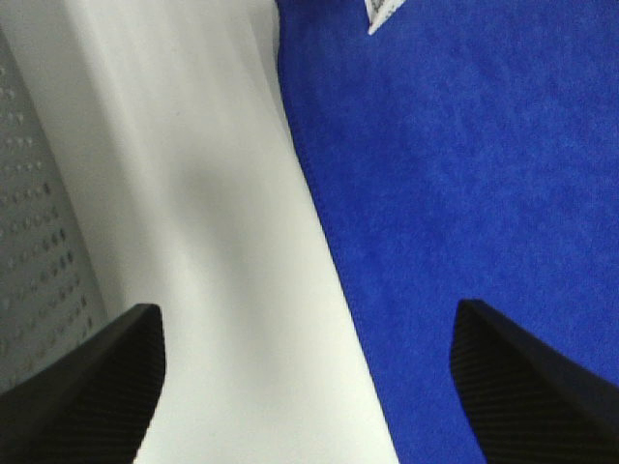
The scene depth at the point at (534, 410) is 0.084 metres.
Looking at the point at (486, 401) and the point at (254, 153), what sits nearer the lens is the point at (486, 401).
Along the camera's viewing axis, the point at (434, 26) is 0.263 metres out.
By my estimate, the point at (95, 440) is 0.084 metres from the camera.
The distance of the point at (99, 128) from the point at (254, 153) is about 0.079 metres.
The vector from the point at (95, 440) to the point at (434, 26) has a length of 0.251 metres.
